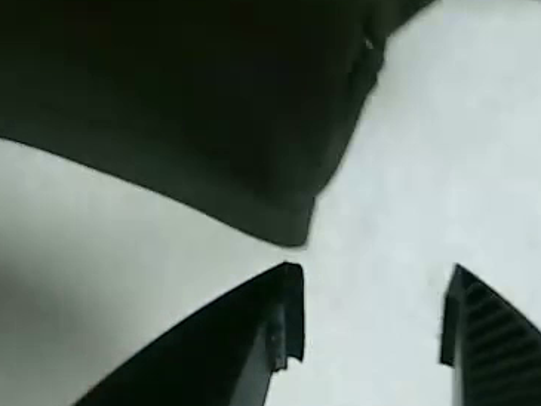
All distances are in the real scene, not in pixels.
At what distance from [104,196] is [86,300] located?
0.102 ft

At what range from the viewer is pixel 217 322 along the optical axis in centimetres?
11.7

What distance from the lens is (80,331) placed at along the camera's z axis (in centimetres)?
18.6

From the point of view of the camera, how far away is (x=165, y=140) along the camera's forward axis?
15.7 centimetres

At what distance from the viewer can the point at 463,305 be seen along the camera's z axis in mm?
116

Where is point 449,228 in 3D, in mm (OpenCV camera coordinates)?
(44, 6, 165)

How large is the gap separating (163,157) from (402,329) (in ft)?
0.252

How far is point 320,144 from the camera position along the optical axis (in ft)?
0.503

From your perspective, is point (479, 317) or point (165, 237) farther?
point (165, 237)

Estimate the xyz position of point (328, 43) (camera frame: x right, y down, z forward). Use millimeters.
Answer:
(12, -35, 144)

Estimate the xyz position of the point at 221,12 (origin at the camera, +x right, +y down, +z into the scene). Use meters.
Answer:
(-0.011, -0.041, 0.145)

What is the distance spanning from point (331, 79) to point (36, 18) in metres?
0.065

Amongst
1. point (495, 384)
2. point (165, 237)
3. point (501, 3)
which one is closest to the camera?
point (495, 384)

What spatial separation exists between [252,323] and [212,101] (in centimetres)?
5.7

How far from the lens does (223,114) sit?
15.3 centimetres

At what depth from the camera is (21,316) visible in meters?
0.185

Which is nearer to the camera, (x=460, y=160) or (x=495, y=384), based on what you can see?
(x=495, y=384)

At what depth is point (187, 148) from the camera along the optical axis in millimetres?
157

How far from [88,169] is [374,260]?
7.4cm

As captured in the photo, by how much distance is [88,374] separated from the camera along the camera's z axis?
0.629 ft

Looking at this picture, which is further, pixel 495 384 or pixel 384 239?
pixel 384 239

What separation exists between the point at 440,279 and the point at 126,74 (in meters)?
0.092

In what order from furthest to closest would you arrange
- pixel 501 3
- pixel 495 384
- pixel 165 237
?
pixel 165 237, pixel 501 3, pixel 495 384
